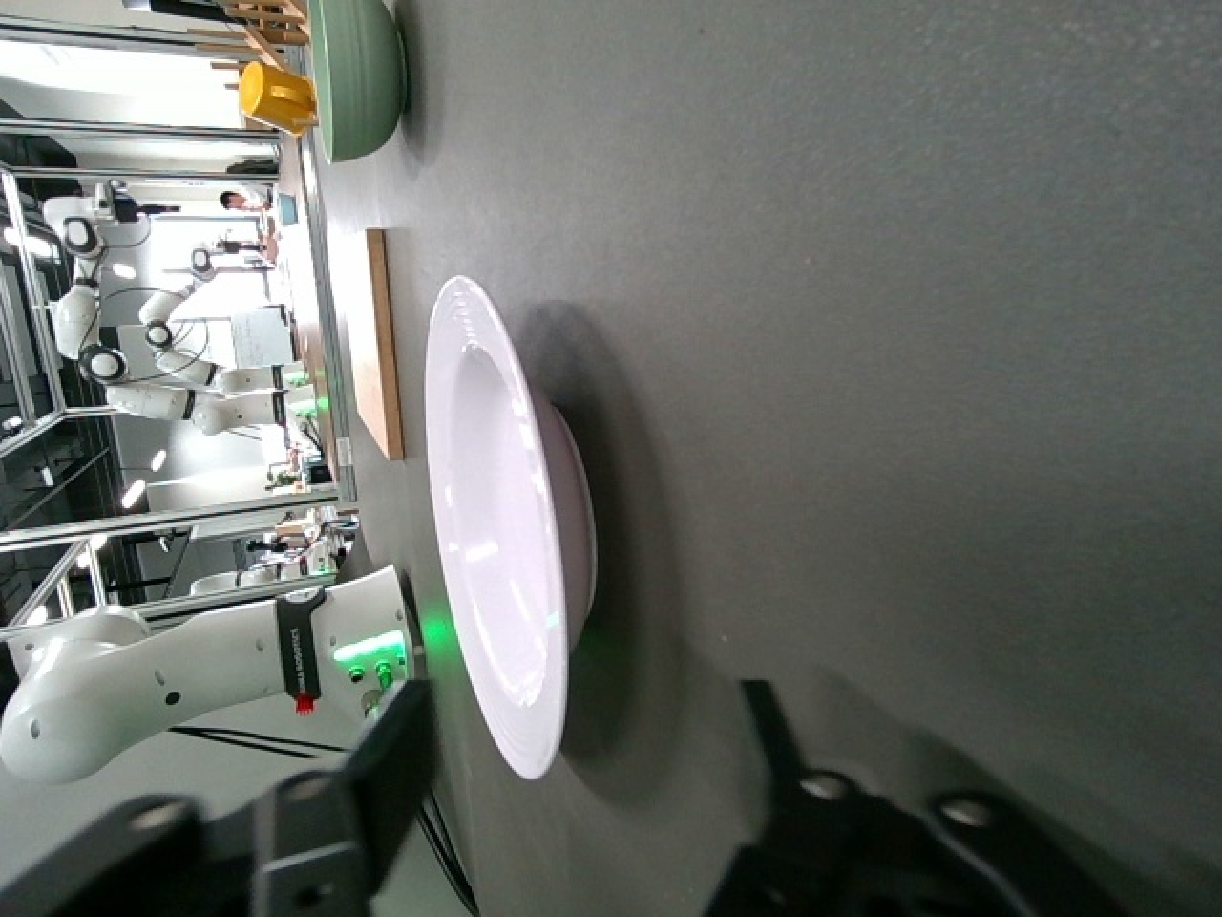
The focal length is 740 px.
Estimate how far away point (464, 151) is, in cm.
40.8
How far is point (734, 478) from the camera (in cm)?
20.0
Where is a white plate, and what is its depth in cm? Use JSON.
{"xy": [506, 478], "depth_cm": 36.9}
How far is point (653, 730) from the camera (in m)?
0.266
